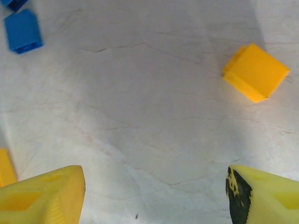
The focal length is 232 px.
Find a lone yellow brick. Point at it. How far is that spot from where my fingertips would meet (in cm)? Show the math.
Where the fingertips would meet: at (154, 177), depth ≈ 9.3 cm
Lone yellow brick: at (255, 73), depth ≈ 18.9 cm
Ahead = object depth - fingertip depth = 18.9 - 9.3 = 9.6 cm
Right of the fingertips ≈ 8.4 cm
Down from the fingertips ≈ -4.9 cm
Total distance = √(ahead² + right² + down²) = √(9.6² + 8.4² + (-4.9)²) = 13.7 cm
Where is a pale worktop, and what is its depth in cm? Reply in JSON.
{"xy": [142, 95], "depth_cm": 23.1}
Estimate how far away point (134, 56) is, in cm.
23.8
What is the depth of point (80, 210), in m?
0.090
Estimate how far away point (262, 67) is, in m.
0.189
